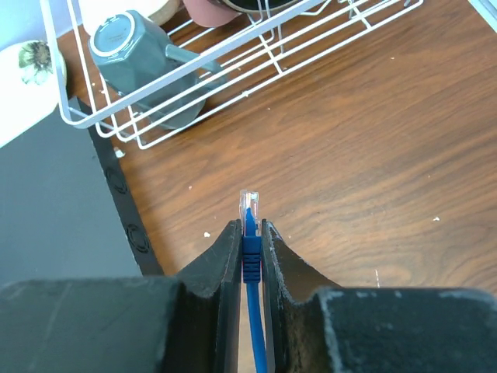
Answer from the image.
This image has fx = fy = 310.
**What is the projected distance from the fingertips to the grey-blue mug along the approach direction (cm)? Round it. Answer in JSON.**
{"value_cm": 18}

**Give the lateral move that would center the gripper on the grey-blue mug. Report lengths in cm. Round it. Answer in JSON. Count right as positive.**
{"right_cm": -11}

